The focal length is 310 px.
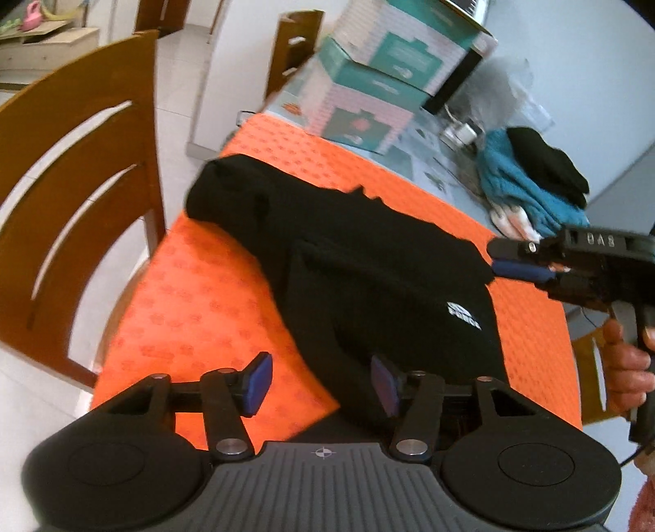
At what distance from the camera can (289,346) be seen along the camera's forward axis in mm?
278

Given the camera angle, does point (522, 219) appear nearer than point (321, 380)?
No

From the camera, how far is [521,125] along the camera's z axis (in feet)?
2.132

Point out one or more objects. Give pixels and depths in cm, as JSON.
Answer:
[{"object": "orange mat", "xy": [196, 302], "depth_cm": 25.7}, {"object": "black garment", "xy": [360, 266], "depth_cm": 30.2}, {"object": "wooden chair", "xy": [77, 184], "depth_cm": 30.2}]

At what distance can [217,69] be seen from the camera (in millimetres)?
977

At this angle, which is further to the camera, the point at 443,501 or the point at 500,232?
the point at 500,232

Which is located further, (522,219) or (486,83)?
(486,83)

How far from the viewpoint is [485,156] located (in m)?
0.594

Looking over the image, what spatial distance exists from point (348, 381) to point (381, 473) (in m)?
0.210

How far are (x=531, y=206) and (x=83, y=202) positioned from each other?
2.697 ft

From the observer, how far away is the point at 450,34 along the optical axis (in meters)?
0.307

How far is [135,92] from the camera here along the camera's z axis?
1.031 feet

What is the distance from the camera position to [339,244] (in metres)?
0.334

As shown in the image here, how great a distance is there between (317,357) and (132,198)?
0.428m

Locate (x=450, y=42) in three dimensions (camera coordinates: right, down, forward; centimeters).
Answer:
(18.7, -35.7, 32.0)

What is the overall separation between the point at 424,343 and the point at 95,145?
49.0 centimetres

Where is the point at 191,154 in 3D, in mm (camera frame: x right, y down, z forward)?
(-661, -641, 1334)

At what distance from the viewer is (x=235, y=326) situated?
0.264 m
